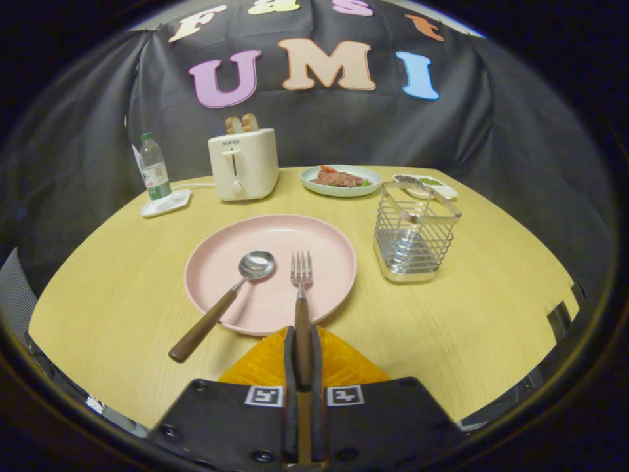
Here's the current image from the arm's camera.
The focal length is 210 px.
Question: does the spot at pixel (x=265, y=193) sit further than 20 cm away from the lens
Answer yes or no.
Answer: Yes

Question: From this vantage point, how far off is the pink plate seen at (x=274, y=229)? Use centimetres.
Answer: 34.0

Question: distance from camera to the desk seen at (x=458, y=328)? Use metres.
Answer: 0.174

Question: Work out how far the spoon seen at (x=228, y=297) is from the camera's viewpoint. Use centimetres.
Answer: 18.8

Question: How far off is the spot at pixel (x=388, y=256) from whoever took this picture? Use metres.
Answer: 0.243

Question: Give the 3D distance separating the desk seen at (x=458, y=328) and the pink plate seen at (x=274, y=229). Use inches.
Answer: 12.0

